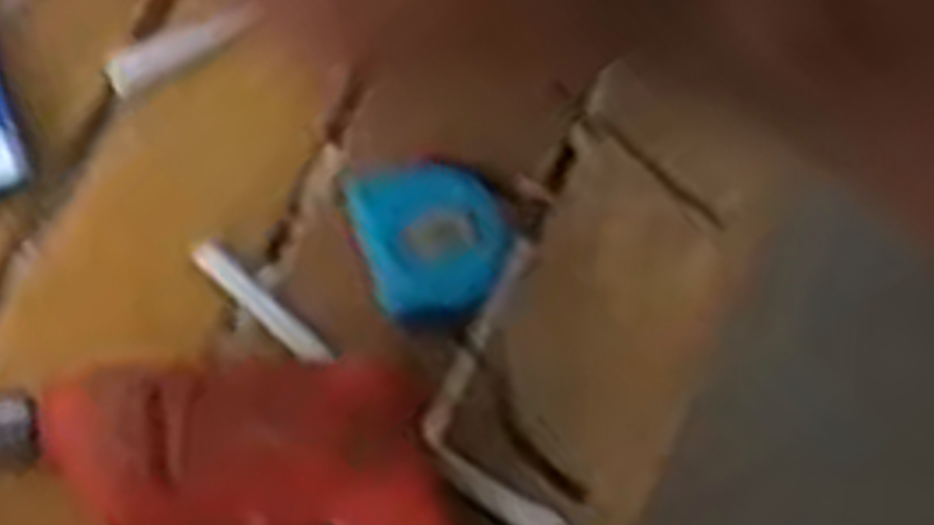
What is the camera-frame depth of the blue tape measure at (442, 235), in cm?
103.7
